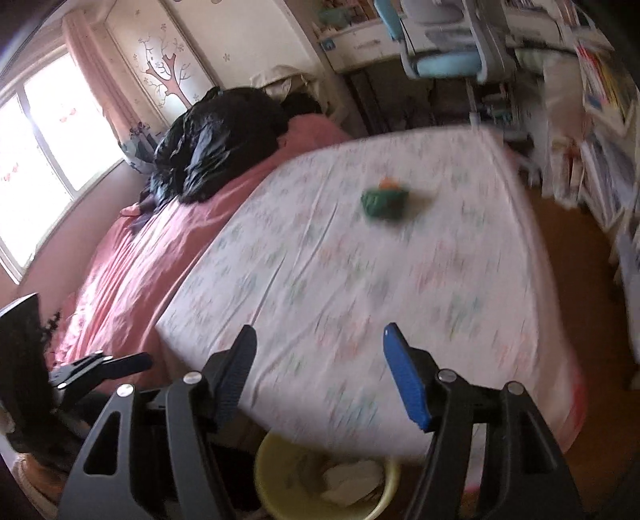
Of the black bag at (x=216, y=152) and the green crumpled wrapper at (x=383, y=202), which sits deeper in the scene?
The black bag.
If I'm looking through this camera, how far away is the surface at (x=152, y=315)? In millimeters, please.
Approx. 366 mm.
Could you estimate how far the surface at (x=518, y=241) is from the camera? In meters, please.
Approx. 0.17 m.
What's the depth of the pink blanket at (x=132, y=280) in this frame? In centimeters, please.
Approx. 43 cm.
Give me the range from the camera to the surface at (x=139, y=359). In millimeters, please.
Approx. 171 mm.
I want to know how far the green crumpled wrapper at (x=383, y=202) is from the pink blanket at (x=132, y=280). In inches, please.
Approx. 20 in.
